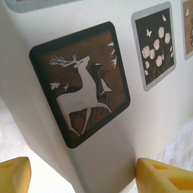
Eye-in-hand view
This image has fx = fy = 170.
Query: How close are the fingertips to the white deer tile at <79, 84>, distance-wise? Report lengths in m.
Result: 0.05 meters
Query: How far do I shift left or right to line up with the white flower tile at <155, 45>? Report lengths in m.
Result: 0.04 meters right
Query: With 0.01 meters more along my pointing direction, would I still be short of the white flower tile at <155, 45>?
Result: yes
